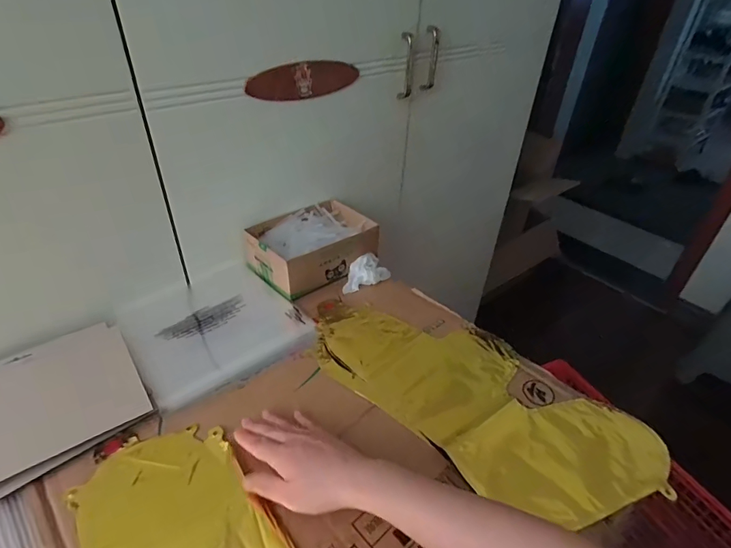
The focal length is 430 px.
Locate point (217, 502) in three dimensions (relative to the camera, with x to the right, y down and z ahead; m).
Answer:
(-0.136, 0.211, 0.393)

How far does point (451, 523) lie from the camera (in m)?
0.319

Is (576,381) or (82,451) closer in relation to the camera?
(82,451)

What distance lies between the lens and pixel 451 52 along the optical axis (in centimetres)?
74.9

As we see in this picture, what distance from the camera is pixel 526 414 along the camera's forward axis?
1.648ft

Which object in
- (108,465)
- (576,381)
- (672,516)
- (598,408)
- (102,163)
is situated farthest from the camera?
(576,381)

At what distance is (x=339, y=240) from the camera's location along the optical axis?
66.4 centimetres

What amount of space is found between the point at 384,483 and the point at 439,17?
72.1cm

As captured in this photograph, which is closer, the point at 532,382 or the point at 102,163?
the point at 532,382

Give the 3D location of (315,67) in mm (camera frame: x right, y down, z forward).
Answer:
(-74, -306, 628)

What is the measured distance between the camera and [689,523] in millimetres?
735

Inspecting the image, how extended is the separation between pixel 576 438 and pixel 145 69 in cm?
79.5

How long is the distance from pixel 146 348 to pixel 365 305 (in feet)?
1.134

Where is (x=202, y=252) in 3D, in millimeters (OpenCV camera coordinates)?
(-267, -35, 699)

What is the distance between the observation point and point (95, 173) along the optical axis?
24.36 inches

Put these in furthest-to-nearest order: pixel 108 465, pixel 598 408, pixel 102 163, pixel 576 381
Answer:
pixel 576 381 → pixel 102 163 → pixel 598 408 → pixel 108 465

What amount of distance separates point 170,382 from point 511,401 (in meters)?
0.502

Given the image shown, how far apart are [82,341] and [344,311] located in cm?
37.3

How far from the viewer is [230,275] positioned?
28.43 inches

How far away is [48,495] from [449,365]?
436 mm

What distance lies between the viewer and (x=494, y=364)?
0.549 metres

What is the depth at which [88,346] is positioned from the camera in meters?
0.605
